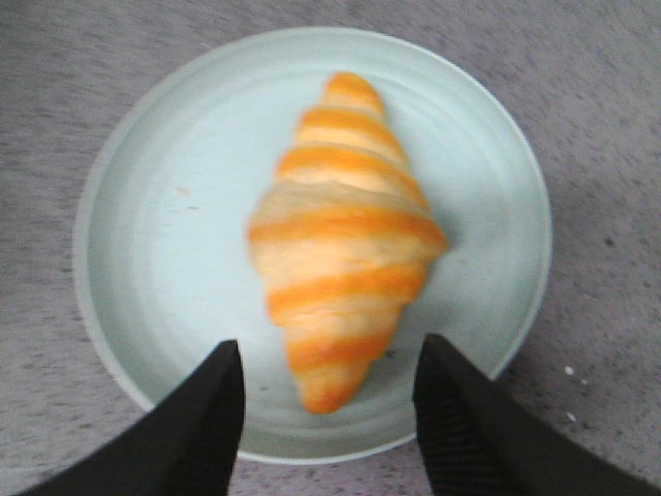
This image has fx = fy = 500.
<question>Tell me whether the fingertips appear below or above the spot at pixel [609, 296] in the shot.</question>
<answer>below</answer>
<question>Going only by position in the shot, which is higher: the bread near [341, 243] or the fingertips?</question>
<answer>the bread near [341, 243]</answer>
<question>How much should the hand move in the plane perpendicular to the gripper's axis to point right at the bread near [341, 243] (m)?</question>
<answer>right 0.003 m; up 0.001 m</answer>
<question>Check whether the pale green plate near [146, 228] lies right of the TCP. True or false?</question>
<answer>false</answer>
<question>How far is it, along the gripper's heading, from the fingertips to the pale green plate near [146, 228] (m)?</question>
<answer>0.132 m</answer>
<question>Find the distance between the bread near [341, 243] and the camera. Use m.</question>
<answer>0.193 m</answer>
